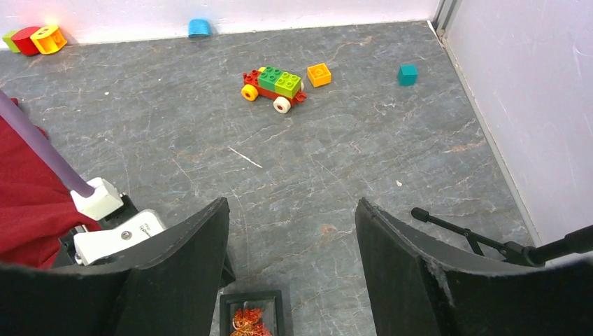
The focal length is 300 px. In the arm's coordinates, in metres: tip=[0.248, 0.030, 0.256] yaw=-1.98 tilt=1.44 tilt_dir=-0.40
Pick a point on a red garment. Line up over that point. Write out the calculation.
Red garment: at (40, 215)
Where the gripper would land: (305, 292)
Gap right in the picture ≈ -0.305 m
Gap up in the picture ≈ 0.073 m
Picture right, in the arm's axes = (cos(yaw), sin(yaw)) = (cos(-1.98), sin(-1.98)) = (-0.398, -0.917)
Picture up, in the arm's axes = (-sin(yaw), cos(yaw)) = (0.917, -0.398)
Move = gap right × picture right + gap up × picture up = -0.305 × (-0.398, -0.917) + 0.073 × (0.917, -0.398) = (0.188, 0.251) m
New position = tip + move = (0.248, 0.030) + (0.188, 0.251) = (0.436, 0.281) m
Length of the move = √(0.188² + 0.251²) = 0.314 m
Lined up before moving (within 0.02 m)? 0.314 ≥ 0.02, so no
